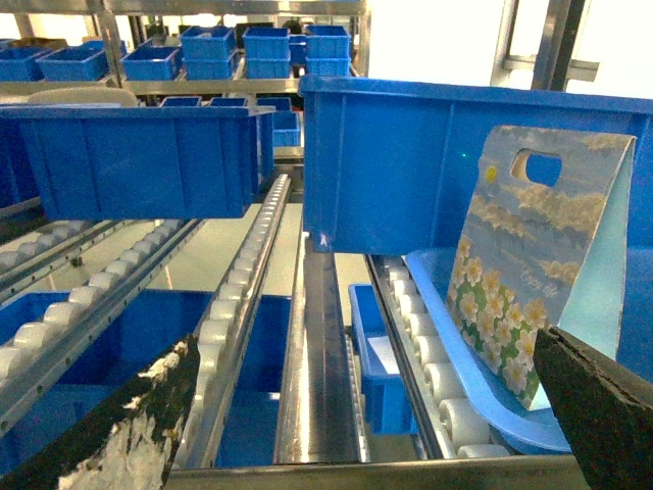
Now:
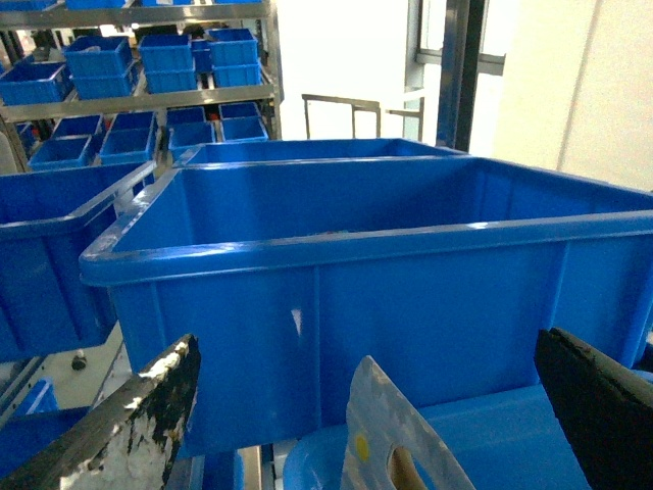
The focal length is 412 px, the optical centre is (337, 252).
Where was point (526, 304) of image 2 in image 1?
hidden
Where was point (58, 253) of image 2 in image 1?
[225, 137]
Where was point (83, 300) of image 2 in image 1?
[233, 179]
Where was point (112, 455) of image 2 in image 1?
on the gripper
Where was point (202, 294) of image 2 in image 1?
[373, 114]
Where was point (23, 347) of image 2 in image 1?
[187, 207]
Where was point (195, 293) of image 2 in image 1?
[369, 112]
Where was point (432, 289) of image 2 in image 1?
hidden
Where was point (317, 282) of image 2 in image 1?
[450, 118]
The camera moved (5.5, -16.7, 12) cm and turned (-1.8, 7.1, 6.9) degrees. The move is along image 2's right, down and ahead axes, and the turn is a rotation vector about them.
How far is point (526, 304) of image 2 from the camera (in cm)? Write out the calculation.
Same point in image 1: hidden, so can't triangulate
Estimated depth ≈ 32.8 cm
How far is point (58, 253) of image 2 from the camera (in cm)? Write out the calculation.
Same point in image 1: (225, 137)
Lens distortion: small
With the camera's turn undone = (225, 137) rotated by (1.8, -7.1, -6.9) degrees = (152, 136)
Disparity in y = 136 − 253 = -117 px
Pixels from centre = 136 − 252 = -116 px
Depth = (focal length × move down − pixels from centre × move ahead) ÷ disparity = (412 × (-16.7) − (-116) × 12) ÷ (-117) = (-6880.4 − (-1392)) ÷ (-117) = -5488.4 ÷ (-117) = 46.9 cm
